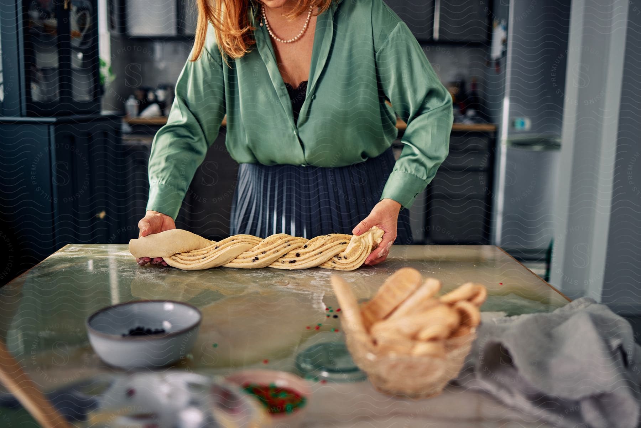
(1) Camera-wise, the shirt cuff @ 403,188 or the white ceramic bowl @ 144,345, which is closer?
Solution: white ceramic bowl
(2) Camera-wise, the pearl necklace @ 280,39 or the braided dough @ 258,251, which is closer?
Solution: braided dough
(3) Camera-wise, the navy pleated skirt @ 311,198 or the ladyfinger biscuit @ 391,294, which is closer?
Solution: ladyfinger biscuit
